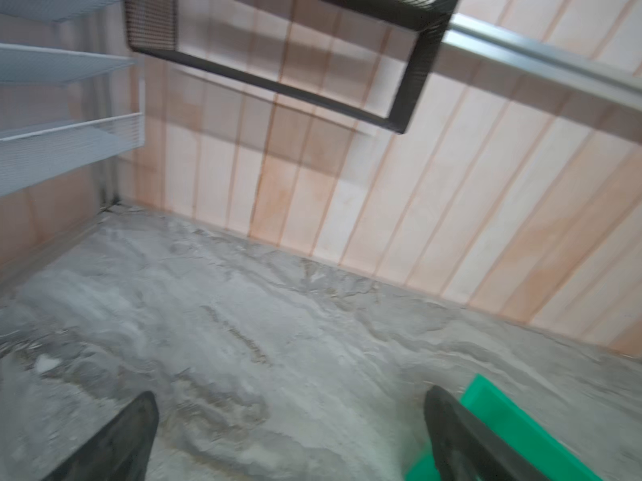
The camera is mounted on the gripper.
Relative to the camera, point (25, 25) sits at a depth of 295 millimetres.
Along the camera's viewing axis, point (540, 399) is 424 millimetres out.
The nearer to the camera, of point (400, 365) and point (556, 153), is point (400, 365).
